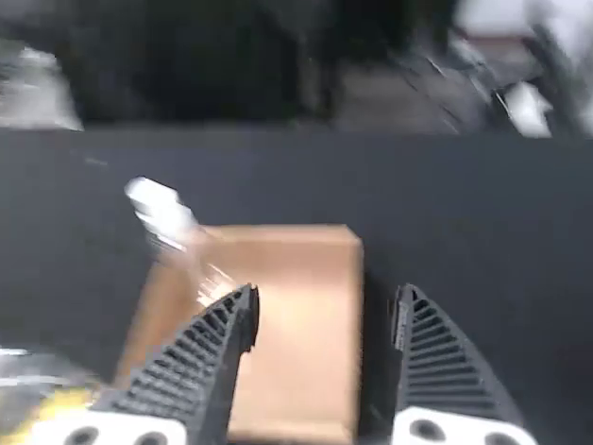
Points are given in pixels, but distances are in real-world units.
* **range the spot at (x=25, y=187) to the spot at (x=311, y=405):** 40.1 cm
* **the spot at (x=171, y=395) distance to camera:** 8.5 cm
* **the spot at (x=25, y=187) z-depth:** 48.5 cm
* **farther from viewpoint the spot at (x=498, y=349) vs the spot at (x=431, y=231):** the spot at (x=431, y=231)
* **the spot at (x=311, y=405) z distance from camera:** 31.1 cm
